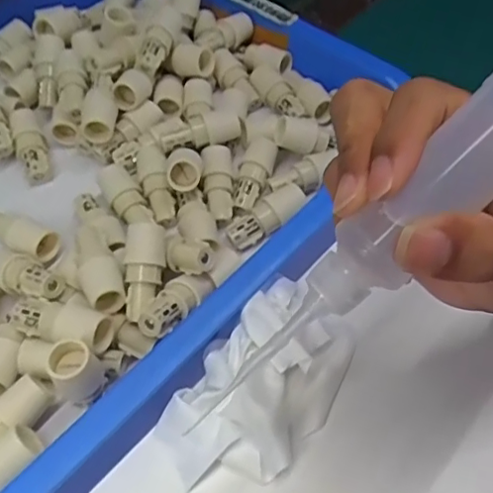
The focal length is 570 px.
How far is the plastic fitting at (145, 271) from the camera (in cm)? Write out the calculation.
Edge pixels: (132, 223), (136, 322)
Real span ≈ 5.4 cm
Span in pixels = sqrt((136 - 132)^2 + (322 - 223)^2) = 99 px
Depth = focal length * real span / span in pixels = 570 * 5.4 / 99 = 31.1 cm
